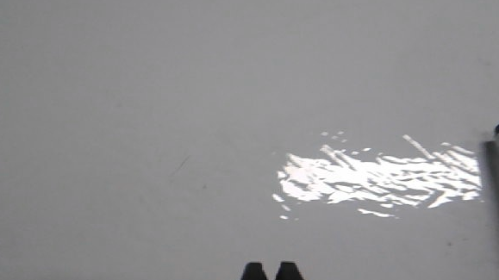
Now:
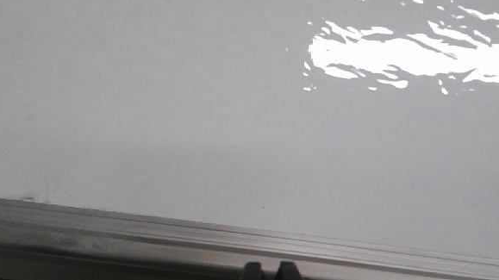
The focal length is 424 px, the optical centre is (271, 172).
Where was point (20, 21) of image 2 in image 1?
[5, 236]
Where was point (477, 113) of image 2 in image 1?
out of view
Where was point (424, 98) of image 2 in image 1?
[361, 272]
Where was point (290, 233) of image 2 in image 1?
out of view
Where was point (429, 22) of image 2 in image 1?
[356, 206]
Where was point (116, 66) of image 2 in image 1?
[90, 268]
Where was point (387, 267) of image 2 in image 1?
out of view
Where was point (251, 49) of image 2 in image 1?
[209, 241]
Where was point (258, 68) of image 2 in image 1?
[217, 257]
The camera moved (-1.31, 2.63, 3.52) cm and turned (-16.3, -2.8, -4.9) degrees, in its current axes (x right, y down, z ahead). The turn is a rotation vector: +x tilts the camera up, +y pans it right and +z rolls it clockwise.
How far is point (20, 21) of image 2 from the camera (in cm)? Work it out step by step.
Match in image 1: (5, 236)
Lens distortion: small
Corrected for the turn = (5, 236) rotated by (16.3, 2.8, 4.9) degrees = (33, 93)
Shift in y = 93 − 21 = 72 px
Pixels from centre = 93 − 172 = -79 px
Depth = (focal length × move down − pixels from centre × move ahead) / shift = (424 × 2.63 − (-79) × 3.52) / 72 = (1115.12 − (-278.08)) / 72 = 1393.2 / 72 = 19.4 cm
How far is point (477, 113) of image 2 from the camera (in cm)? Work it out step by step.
Match in image 1: out of view, so can't triangulate
Depth ≈ 19.7 cm
